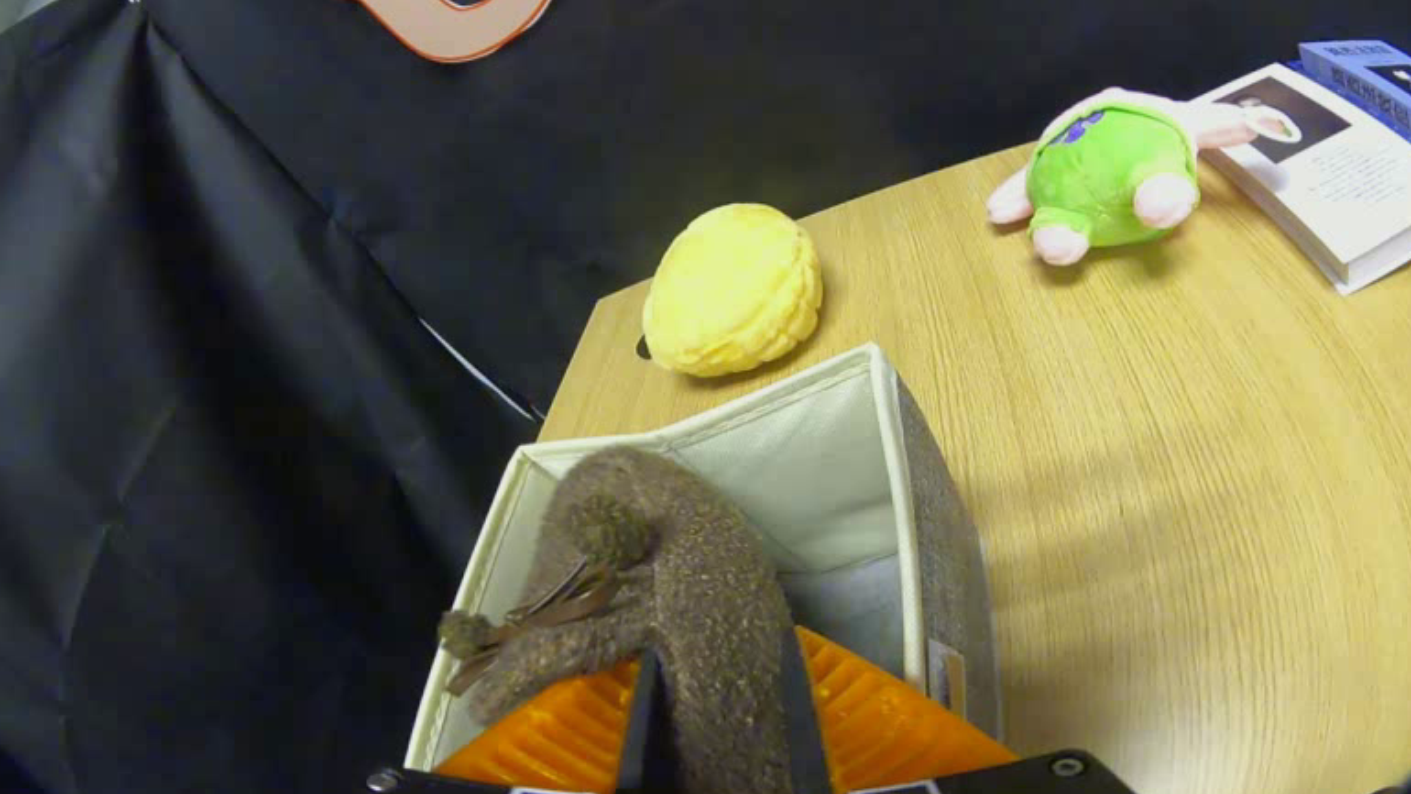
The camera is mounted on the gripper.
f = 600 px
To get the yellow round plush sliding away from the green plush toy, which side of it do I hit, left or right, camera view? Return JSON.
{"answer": "right"}
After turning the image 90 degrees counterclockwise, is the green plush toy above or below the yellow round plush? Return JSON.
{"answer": "above"}
